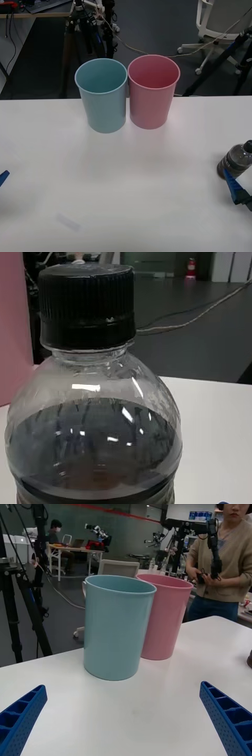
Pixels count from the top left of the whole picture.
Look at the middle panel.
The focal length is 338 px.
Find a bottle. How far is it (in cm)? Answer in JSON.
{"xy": [94, 478], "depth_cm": 10.6}
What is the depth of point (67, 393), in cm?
10.9
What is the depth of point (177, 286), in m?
5.539
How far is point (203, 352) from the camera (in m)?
2.917
